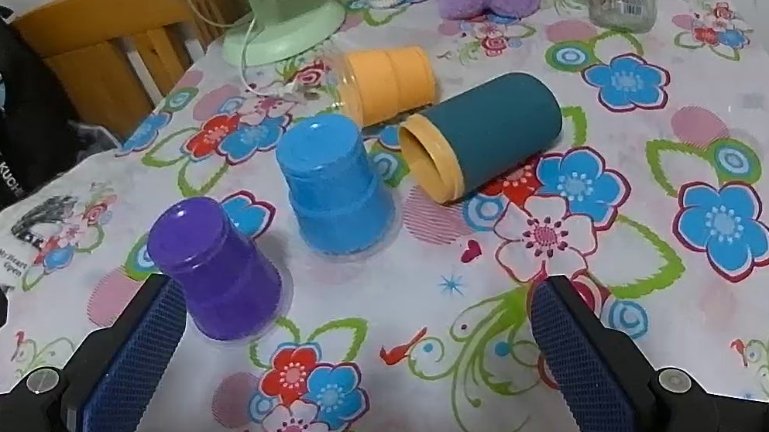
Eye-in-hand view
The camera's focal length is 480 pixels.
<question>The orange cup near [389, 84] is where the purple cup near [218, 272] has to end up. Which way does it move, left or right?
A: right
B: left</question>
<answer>A: right</answer>
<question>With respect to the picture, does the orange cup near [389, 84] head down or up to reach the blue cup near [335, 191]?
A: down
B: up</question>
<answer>A: down</answer>
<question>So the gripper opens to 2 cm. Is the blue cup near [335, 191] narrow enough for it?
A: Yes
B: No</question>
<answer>B: No</answer>
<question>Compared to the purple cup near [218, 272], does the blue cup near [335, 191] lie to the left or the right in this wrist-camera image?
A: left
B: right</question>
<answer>B: right</answer>
